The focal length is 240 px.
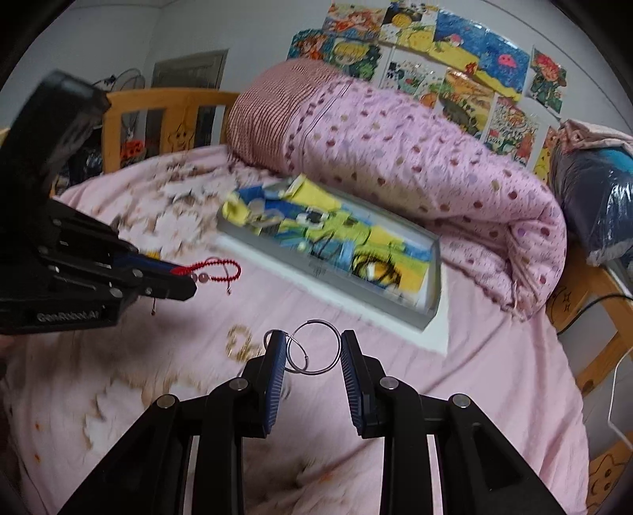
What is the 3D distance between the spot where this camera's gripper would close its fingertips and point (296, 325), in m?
0.133

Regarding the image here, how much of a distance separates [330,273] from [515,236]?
0.390 m

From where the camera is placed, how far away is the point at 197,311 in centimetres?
23.8

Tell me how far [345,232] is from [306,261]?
0.159 m

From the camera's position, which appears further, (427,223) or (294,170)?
(294,170)

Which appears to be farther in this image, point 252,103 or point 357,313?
point 252,103

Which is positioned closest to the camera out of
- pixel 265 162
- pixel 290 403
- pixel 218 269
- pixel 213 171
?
pixel 290 403

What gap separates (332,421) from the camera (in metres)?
0.182

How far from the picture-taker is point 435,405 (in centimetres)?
6.6

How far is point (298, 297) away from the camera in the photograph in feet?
0.961

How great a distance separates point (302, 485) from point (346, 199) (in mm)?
495

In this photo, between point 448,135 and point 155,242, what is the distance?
1.978 ft

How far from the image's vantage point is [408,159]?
399 millimetres

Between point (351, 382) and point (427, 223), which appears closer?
point (351, 382)

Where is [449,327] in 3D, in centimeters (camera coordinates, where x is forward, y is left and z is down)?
(30.8, -19.9, 7.5)

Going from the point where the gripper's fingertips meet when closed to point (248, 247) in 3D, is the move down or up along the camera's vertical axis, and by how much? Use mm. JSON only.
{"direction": "up", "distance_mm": 79}

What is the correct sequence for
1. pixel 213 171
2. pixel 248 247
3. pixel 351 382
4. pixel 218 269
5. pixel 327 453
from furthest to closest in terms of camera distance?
1. pixel 213 171
2. pixel 248 247
3. pixel 218 269
4. pixel 327 453
5. pixel 351 382

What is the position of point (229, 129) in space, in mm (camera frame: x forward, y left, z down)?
(572, 236, -414)

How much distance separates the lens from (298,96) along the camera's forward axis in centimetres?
48.5

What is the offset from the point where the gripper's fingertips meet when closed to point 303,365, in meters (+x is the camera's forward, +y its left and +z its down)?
(0.094, 0.009, 0.049)

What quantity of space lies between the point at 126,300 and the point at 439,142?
21.42 inches

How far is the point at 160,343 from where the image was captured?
0.641 ft

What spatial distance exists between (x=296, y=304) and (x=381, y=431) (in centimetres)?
22.4

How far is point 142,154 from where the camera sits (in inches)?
63.77

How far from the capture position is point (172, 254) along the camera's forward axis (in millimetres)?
286

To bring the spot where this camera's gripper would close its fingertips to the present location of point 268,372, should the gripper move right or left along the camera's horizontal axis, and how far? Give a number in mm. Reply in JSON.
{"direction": "left", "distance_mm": 18}

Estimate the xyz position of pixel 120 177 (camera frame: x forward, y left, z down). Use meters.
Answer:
(0.373, 0.416, -0.213)
